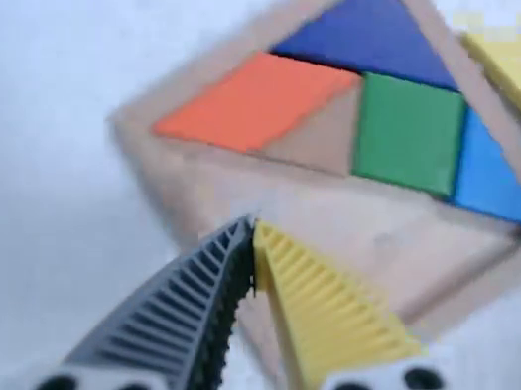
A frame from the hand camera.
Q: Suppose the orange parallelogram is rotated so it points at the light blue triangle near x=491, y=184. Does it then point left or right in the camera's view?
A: right
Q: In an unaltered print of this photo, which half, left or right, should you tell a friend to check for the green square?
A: right
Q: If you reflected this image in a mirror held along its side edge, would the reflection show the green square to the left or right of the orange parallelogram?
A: left
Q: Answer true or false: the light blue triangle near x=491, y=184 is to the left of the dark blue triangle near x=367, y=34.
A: false
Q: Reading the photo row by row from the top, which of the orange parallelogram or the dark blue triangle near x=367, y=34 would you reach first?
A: the dark blue triangle
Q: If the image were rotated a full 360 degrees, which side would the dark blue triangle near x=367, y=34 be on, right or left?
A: right
